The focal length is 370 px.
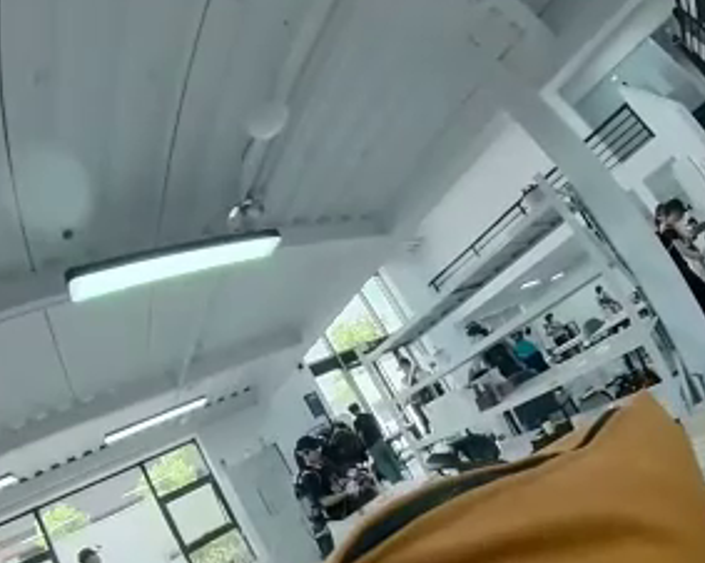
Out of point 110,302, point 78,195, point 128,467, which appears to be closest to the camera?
point 78,195

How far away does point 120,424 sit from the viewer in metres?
3.28

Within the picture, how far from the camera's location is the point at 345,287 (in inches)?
148.72

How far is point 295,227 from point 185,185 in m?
0.98

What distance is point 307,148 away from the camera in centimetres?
219.8

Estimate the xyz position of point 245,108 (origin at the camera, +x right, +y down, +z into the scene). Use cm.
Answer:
(-47.3, -81.5, 172.9)

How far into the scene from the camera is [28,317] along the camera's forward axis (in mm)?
1771

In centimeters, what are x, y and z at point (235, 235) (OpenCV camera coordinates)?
(-61.2, -25.9, 199.6)

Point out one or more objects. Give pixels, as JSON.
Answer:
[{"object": "pillow", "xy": [551, 539]}]

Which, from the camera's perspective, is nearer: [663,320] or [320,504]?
[663,320]

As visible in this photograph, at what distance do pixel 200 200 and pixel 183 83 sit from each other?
0.70 m

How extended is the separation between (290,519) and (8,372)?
12.113ft

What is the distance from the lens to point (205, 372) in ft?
11.68

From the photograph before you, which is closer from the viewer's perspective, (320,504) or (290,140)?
(290,140)

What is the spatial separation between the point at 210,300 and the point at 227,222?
33.61 inches

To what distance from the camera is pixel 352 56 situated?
181.3cm

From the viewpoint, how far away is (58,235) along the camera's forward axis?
1.57 meters

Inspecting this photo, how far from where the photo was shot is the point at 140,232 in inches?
75.35
